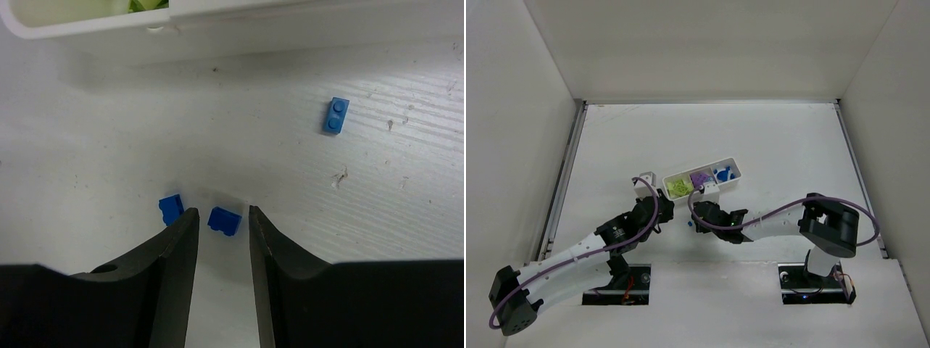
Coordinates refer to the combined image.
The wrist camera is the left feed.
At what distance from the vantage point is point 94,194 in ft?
0.587

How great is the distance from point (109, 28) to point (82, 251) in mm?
141

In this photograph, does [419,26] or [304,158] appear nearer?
[419,26]

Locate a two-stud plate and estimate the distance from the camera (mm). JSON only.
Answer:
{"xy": [335, 116], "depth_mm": 135}

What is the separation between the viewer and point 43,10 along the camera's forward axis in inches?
4.87

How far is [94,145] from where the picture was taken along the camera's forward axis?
176 millimetres

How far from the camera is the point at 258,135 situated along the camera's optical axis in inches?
6.00

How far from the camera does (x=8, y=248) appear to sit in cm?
19.8

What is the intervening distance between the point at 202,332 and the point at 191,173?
0.094 m

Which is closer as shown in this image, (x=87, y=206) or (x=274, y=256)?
(x=274, y=256)

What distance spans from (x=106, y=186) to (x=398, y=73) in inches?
6.74

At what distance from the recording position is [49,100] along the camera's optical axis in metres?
0.181

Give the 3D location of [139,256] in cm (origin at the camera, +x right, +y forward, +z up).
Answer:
(-2.8, 8.4, -2.4)

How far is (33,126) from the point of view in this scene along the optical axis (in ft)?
0.610

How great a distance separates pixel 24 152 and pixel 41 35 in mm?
111

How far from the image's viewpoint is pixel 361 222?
0.471ft

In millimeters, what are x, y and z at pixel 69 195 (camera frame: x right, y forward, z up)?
(-105, 183, -12)

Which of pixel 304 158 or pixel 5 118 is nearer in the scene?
pixel 304 158

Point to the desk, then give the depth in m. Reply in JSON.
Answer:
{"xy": [290, 167], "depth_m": 0.150}
